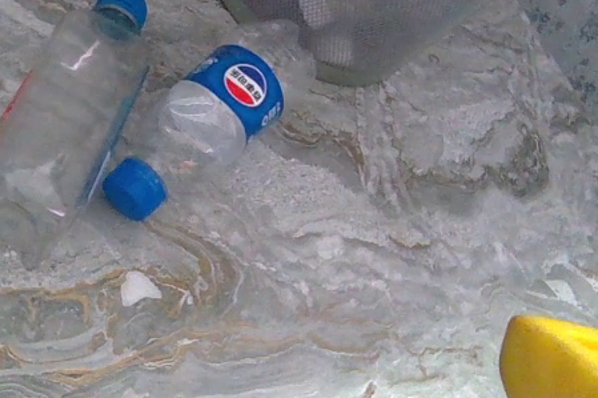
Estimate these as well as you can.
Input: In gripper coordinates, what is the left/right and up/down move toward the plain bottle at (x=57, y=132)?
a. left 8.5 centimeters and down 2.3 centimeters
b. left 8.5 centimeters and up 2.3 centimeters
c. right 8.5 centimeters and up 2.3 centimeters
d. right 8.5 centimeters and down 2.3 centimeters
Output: a
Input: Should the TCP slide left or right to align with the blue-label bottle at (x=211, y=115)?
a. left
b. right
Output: a
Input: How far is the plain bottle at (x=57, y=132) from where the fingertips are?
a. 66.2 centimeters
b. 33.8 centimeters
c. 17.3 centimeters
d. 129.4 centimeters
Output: c
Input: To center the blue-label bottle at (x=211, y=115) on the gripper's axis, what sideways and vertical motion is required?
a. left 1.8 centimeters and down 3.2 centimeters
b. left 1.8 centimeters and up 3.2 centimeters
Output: a
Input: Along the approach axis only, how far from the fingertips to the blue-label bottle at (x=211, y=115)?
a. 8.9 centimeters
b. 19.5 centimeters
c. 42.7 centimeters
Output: b
